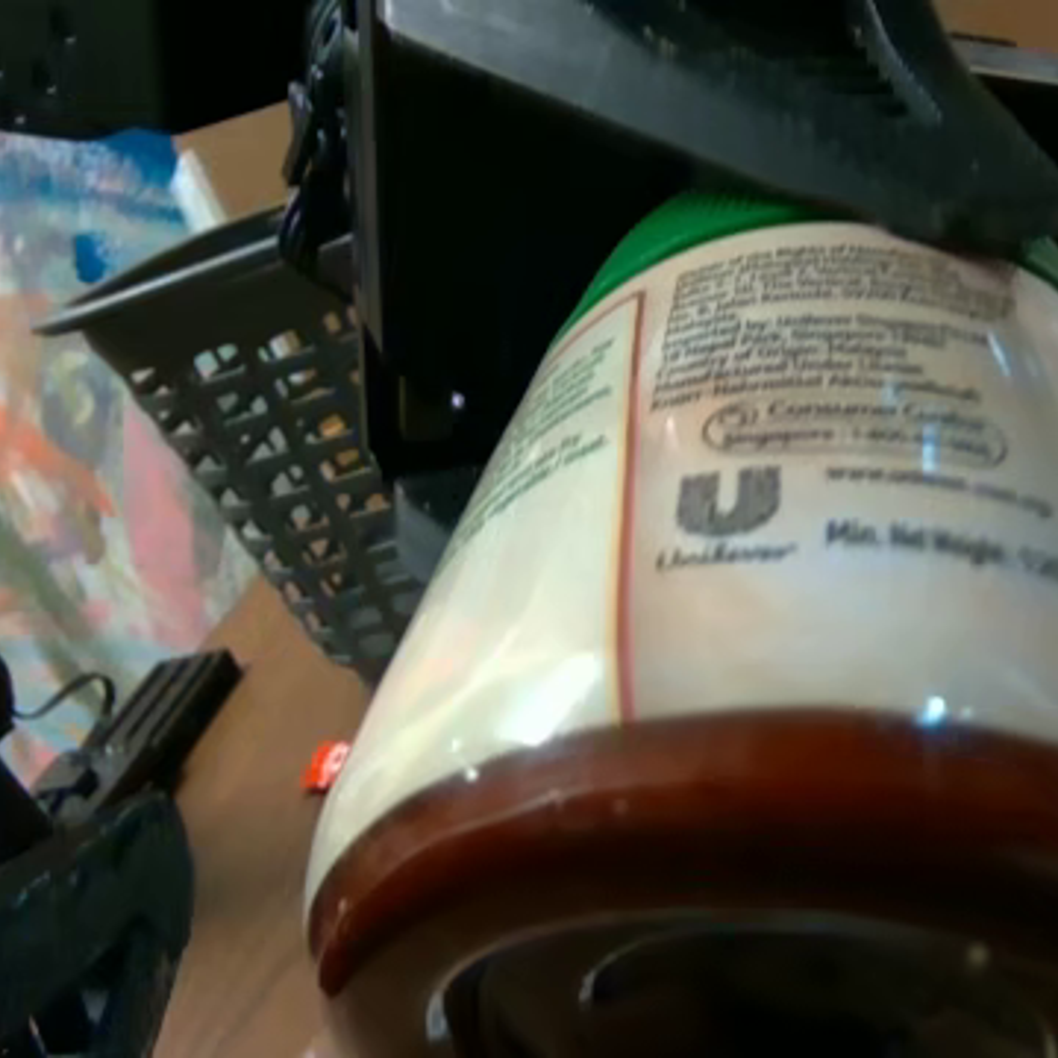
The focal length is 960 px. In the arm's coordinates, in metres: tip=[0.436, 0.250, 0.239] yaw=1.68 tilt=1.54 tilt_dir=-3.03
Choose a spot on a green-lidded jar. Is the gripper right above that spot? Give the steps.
Green-lidded jar: at (839, 777)
Going straight down, the gripper lands at: (629, 874)
Gap right in the image ≈ 0.021 m
Gap up in the image ≈ -0.036 m (measured parallel to the ground, though from here the point appears above the landing spot)
Image right, in the arm's axes = (cos(yaw), sin(yaw)) = (cos(1.68), sin(1.68)) = (-0.109, 0.994)
Image up, in the arm's axes = (-sin(yaw), cos(yaw)) = (-0.994, -0.109)
Move = gap right × image right + gap up × image up = 0.021 × (-0.109, 0.994) + (-0.036) × (-0.994, -0.109) = (0.033, 0.025) m
New position = tip + move = (0.436, 0.250) + (0.033, 0.025) = (0.469, 0.275) m
Length of the move = √(0.033² + 0.025²) = 0.041 m
Lined up (within 0.02 m)? 0.041 ≥ 0.02, so no
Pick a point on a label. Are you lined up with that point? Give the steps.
Label: at (833, 504)
Going straight down, the gripper lands at: (629, 874)
Gap right in the image ≈ 0.025 m
Gap up in the image ≈ -0.021 m (measured parallel to the ground, though from here the point appears above the landing spot)
Image right, in the arm's axes = (cos(yaw), sin(yaw)) = (cos(1.68), sin(1.68)) = (-0.109, 0.994)
Image up, in the arm's axes = (-sin(yaw), cos(yaw)) = (-0.994, -0.109)
Move = gap right × image right + gap up × image up = 0.025 × (-0.109, 0.994) + (-0.021) × (-0.994, -0.109) = (0.018, 0.027) m
New position = tip + move = (0.436, 0.250) + (0.018, 0.027) = (0.454, 0.277) m
Length of the move = √(0.018² + 0.027²) = 0.032 m
Lined up (within 0.02 m)? 0.032 ≥ 0.02, so no
